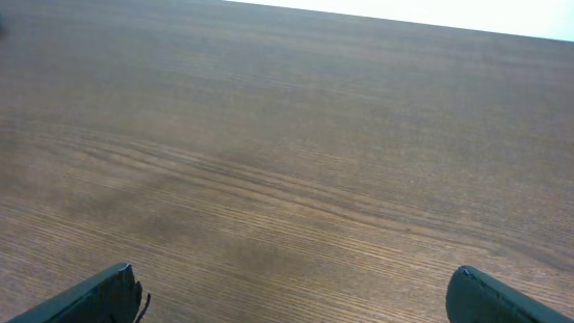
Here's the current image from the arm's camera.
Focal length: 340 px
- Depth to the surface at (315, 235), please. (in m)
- 0.263 m
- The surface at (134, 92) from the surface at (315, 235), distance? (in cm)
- 28.3 cm
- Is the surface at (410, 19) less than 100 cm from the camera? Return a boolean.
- true
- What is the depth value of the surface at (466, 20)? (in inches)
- 20.6 in
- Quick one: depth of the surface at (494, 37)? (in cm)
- 50.7 cm
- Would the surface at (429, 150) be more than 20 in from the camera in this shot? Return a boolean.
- false
